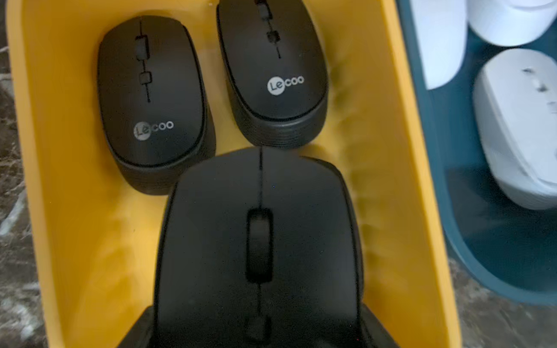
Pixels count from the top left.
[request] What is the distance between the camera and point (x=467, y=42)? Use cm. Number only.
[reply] 20.8
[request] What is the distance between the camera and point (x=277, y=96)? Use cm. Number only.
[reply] 15.5
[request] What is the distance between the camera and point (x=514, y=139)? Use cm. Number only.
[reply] 18.5
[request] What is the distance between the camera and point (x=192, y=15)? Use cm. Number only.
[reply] 17.2
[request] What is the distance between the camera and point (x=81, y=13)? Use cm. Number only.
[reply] 13.4
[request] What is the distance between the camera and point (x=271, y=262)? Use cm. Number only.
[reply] 7.4
